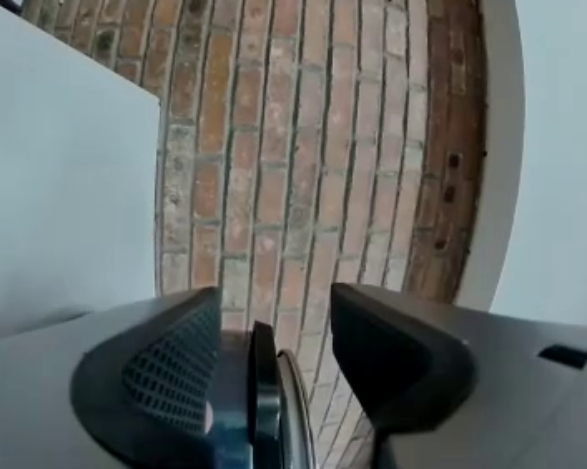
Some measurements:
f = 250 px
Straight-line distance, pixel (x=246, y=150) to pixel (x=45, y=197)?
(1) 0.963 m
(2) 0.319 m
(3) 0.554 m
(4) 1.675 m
2
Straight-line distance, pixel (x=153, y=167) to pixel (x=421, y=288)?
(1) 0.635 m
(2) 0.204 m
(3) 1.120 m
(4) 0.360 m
1
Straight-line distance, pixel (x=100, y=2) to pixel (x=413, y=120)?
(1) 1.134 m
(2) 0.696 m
2
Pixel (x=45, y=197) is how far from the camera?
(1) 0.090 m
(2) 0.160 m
2
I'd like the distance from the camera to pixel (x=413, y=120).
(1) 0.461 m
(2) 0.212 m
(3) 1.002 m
1
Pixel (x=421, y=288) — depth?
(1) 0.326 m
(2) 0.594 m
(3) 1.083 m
2
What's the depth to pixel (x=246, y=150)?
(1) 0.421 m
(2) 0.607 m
1
